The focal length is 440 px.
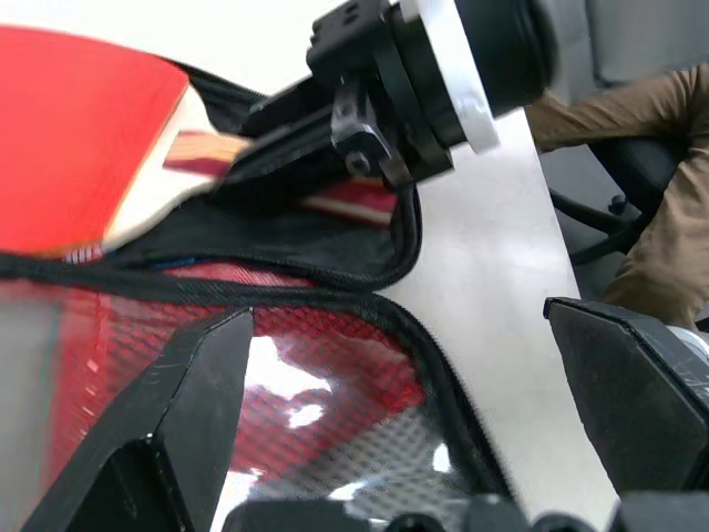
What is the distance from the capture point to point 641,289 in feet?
2.20

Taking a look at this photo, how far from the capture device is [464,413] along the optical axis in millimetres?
154

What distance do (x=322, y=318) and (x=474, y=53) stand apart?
102 millimetres

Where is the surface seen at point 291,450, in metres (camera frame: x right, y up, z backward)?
(-0.020, -0.057, -0.138)

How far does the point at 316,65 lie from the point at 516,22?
0.206 feet

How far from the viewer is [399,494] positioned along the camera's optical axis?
0.14m

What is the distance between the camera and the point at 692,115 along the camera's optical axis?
2.347 ft

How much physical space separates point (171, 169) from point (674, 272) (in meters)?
0.74

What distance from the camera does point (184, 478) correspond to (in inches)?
2.46

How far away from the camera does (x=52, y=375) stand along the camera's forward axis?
0.14 metres

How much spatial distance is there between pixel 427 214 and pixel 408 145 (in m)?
0.07

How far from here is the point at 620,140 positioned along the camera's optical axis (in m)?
0.76

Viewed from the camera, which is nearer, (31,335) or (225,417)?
(225,417)

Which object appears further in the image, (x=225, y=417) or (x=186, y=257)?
(x=186, y=257)

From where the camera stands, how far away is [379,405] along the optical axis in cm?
15.1

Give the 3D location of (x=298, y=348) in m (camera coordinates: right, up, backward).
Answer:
(-0.020, -0.027, -0.155)

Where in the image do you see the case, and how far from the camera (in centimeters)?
(334, 409), 14.8 centimeters

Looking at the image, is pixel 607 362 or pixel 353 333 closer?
pixel 607 362
